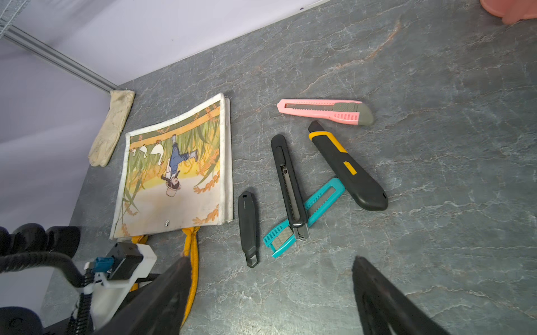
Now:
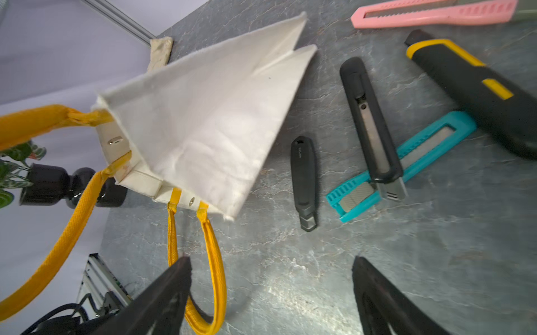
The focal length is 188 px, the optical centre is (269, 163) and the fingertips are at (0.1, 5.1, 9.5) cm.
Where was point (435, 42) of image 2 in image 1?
[323, 133]
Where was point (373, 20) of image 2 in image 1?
[290, 110]
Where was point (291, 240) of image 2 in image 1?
[240, 276]
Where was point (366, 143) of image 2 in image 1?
[287, 197]
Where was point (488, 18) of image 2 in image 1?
[347, 121]
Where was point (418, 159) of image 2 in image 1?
[317, 209]
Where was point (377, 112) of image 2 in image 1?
[293, 176]
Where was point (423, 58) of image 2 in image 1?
[316, 142]
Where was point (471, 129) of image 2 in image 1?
[343, 190]
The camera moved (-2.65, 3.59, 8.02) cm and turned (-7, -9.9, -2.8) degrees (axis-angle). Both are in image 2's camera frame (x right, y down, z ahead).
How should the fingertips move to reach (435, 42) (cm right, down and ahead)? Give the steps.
Match in image 1: (323, 133)
Lens distortion: small
With the camera's turn undone = (323, 133) rotated by (7, 9.9, 2.8) degrees = (365, 110)
Parallax in x = 365 - 435 = -70 px
Pixels from centre = 365 - 269 = 96 px
Depth = (focal length · move right - pixels from centre · move ahead) / parallax = (188 · (-2.65) - 96 · 8.02) / (-70) = (-498.2 - 769.92) / (-70) = -1268.12 / (-70) = 18.1 cm
Right of the camera ≈ 16.1 cm
Down from the camera ≈ -10.9 cm
From the fingertips = (right, down, depth) - fingertips = (16.1, -10.9, 18.1) - (0.1, 5.1, 9.5) = (16.0, -16.0, 8.6) cm
Between the fingers? no
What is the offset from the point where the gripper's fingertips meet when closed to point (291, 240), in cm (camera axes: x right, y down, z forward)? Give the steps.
Match in image 1: (240, 276)
Lens distortion: small
With the camera's turn undone = (240, 276) rotated by (7, 9.9, 2.8) degrees = (269, 245)
Parallax in x = 269 - 291 = -22 px
Pixels from centre = 269 - 269 = 0 px
Depth = (focal length · move right - pixels from centre · move ahead) / parallax = (188 · (-2.65) - 0 · 8.02) / (-22) = (-498.2 - 0) / (-22) = -498.2 / (-22) = 22.6 cm
Right of the camera ≈ 2.7 cm
Down from the camera ≈ 8.7 cm
From the fingertips = (right, down, depth) - fingertips = (2.7, 8.7, 22.6) - (0.1, 5.1, 9.5) = (2.6, 3.6, 13.1) cm
Between the fingers? no
